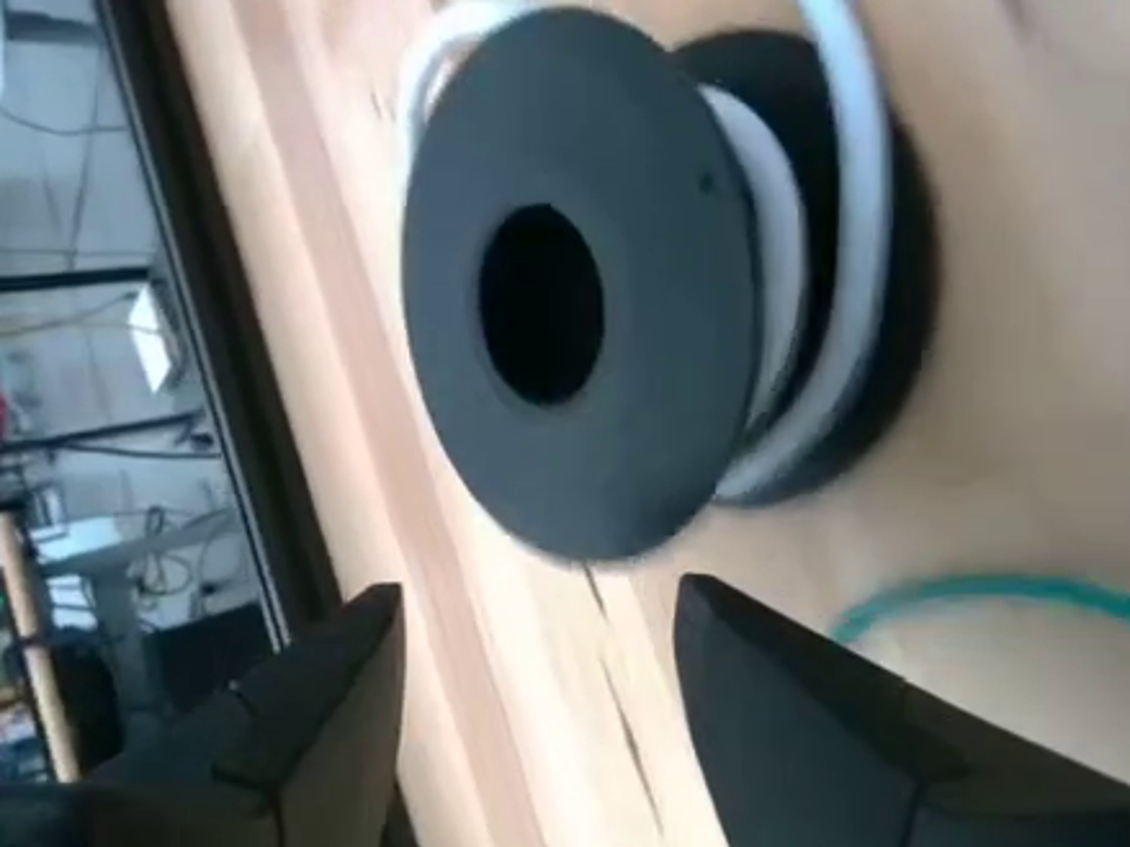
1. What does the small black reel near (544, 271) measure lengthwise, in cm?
It measures roughly 7.5 cm.
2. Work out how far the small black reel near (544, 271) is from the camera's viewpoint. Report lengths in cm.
The small black reel near (544, 271) sits about 11.3 cm away.
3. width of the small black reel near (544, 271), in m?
About 0.053 m across.
